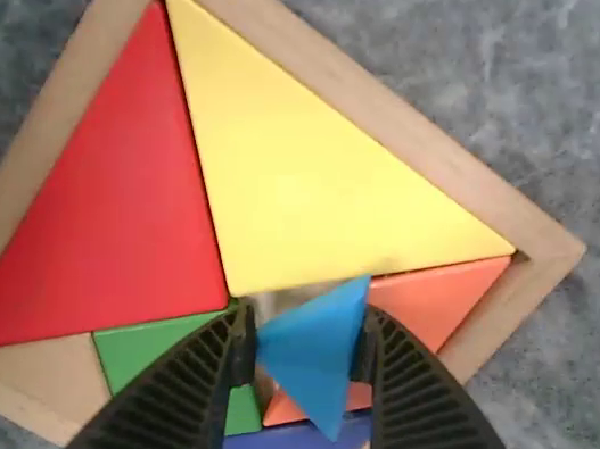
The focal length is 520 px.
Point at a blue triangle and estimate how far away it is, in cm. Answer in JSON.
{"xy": [306, 360], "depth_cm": 11.9}
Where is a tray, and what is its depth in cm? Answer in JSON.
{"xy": [545, 247], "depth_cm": 13.0}
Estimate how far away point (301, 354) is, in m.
0.119
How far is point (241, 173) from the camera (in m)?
0.122
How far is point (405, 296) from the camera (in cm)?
13.0
